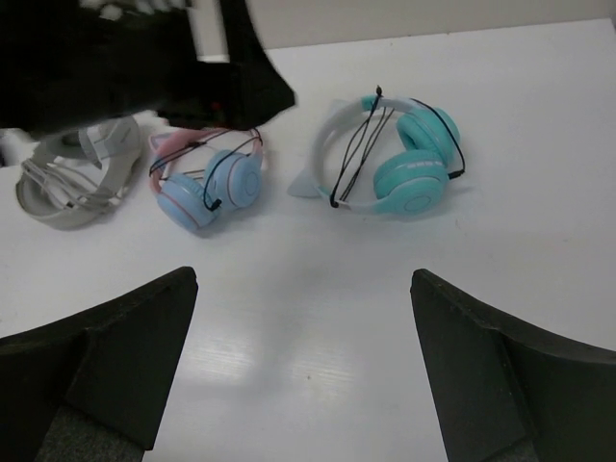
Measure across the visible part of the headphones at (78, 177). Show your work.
Physical size: about 20.0 cm
Edge pixels: (17, 195), (136, 161)
Apparent size = sqrt((136 - 17)^2 + (195 - 161)^2) = 124 px
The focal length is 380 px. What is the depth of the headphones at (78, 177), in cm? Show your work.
Distance from the camera = focal length * physical size / apparent size = 380 * 20.0 / 124 = 61.3 cm
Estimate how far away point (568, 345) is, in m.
0.075
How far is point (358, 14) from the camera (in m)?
0.613
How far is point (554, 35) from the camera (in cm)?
57.5
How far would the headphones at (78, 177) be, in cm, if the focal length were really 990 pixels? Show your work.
Distance from the camera = focal length * physical size / apparent size = 990 * 20.0 / 124 = 159.7 cm
